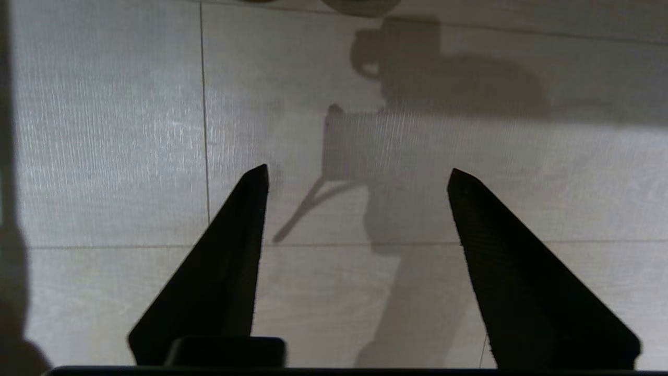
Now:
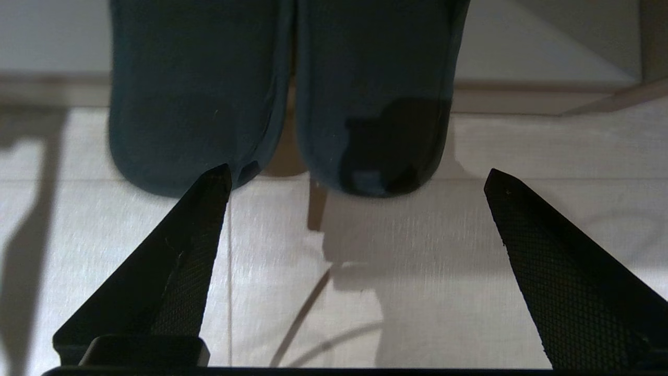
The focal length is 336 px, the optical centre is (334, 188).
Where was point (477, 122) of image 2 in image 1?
out of view
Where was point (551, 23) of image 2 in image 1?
out of view
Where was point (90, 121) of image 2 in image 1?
out of view
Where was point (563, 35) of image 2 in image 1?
out of view
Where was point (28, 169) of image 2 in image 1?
out of view
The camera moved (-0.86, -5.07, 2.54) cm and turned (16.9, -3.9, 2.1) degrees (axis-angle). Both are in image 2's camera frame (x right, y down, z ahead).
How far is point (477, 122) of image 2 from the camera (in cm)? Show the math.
Match in image 1: out of view, so can't triangulate
Estimated depth ≈ 26.0 cm
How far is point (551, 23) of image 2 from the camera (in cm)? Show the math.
Match in image 1: out of view, so can't triangulate
Estimated depth ≈ 18.4 cm
